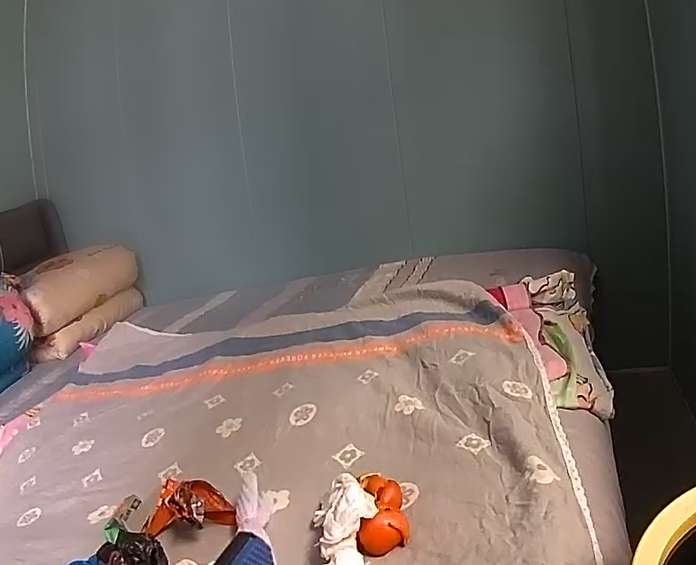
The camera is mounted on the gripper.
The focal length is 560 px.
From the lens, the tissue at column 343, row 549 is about 462 mm away.
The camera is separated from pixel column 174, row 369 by 1154 mm.
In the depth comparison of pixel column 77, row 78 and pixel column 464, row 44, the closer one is pixel column 464, row 44.
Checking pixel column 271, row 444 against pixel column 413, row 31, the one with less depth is pixel column 271, row 444.
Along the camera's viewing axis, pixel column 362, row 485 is 567 mm out.
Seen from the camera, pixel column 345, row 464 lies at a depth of 668 mm.
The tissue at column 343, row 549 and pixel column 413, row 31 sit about 1708 mm from each other.
